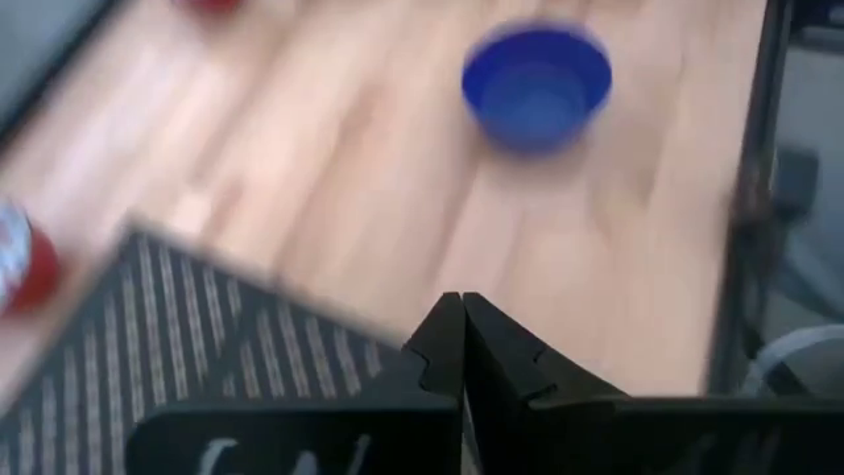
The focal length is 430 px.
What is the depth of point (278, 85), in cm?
44.9
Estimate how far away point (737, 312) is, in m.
0.301
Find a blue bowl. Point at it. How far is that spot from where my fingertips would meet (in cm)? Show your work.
Where the fingertips would meet: pixel (465, 316), depth ≈ 11.0 cm
Blue bowl: pixel (537, 73), depth ≈ 39.5 cm
Ahead = object depth - fingertip depth = 39.5 - 11.0 = 28.5 cm
Right of the fingertips ≈ 9.4 cm
Down from the fingertips ≈ -17.5 cm
Total distance = sqrt(ahead^2 + right^2 + down^2) = sqrt(28.5^2 + 9.4^2 + (-17.5)^2) = 34.7 cm
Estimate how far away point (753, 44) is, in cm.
38.8
